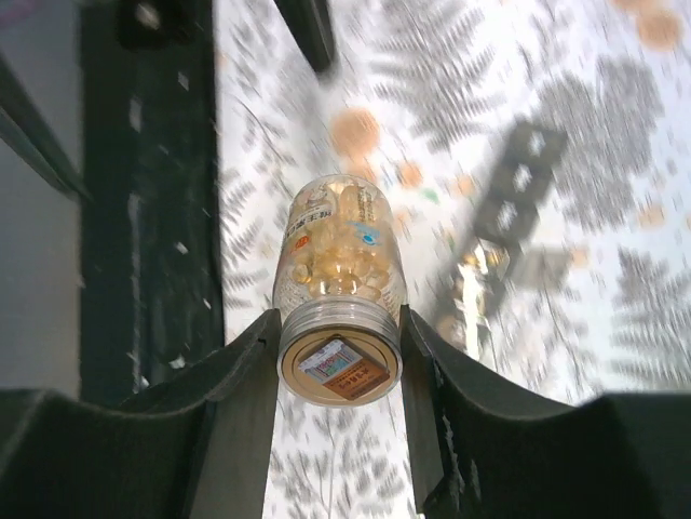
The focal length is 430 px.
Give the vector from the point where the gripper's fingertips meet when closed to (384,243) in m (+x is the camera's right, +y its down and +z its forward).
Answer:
(0.016, -0.027, 0.008)

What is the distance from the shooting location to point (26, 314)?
0.368 metres

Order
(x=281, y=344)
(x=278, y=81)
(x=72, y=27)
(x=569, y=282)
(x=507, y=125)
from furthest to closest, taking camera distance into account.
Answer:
(x=72, y=27) → (x=278, y=81) → (x=507, y=125) → (x=569, y=282) → (x=281, y=344)

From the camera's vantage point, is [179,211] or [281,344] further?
[179,211]

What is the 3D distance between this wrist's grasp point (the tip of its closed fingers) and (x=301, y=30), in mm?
104

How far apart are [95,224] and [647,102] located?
17.74 inches

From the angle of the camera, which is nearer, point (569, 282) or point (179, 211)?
point (569, 282)

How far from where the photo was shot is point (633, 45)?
313mm

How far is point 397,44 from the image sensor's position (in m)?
0.343

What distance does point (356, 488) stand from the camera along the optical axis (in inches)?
12.08

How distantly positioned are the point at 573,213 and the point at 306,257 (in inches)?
9.57

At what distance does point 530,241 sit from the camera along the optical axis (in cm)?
30.8

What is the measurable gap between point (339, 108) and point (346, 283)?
24.8cm

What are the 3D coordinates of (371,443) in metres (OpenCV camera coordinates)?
(0.019, 0.131, 0.309)

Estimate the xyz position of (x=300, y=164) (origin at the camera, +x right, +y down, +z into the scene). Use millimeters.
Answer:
(-37, -80, 343)

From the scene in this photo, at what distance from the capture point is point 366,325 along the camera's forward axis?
0.123 metres

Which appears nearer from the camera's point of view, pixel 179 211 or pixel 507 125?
pixel 507 125

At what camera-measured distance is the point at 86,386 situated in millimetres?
349

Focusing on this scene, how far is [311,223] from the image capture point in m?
0.158

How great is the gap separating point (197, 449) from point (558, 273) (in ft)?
0.975

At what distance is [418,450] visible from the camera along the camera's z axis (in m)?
0.112

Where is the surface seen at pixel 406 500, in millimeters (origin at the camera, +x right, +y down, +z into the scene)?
(43, 168, 300)

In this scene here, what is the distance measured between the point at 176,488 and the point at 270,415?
0.063 m

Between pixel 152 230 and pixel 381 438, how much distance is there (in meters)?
0.250

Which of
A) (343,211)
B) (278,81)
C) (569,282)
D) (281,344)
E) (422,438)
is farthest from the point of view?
(278,81)

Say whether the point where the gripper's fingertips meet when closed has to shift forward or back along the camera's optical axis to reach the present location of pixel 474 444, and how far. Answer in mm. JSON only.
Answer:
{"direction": "back", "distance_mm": 86}

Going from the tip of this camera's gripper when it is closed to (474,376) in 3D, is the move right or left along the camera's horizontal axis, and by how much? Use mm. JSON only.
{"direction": "right", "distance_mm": 28}
